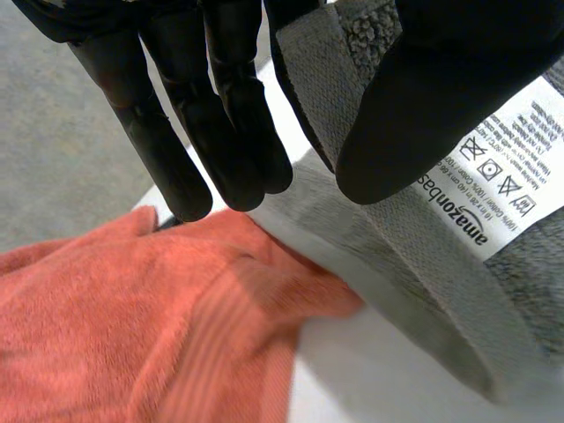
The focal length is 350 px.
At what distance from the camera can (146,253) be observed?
247 millimetres

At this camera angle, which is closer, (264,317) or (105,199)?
(264,317)

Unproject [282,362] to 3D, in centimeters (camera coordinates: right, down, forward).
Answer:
(0.0, 8.9, 20.6)

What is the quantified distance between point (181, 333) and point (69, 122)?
53.4 centimetres

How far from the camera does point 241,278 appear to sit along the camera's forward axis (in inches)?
8.14

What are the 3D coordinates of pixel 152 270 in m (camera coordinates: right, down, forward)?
(-0.091, 0.039, 0.241)

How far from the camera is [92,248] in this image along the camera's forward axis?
26.5 cm

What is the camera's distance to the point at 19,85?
0.54m

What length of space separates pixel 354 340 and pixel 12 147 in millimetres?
624

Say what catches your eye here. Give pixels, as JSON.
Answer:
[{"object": "white care label", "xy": [493, 189]}]

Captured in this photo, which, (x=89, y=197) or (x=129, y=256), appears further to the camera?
(x=89, y=197)

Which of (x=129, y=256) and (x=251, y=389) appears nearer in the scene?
(x=251, y=389)

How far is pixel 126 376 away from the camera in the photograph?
21.1 cm

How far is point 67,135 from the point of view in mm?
584

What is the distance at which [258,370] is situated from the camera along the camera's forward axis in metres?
0.20

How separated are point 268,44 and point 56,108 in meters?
0.40

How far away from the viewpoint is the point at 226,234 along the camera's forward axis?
0.975ft

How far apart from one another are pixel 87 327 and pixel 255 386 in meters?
0.12
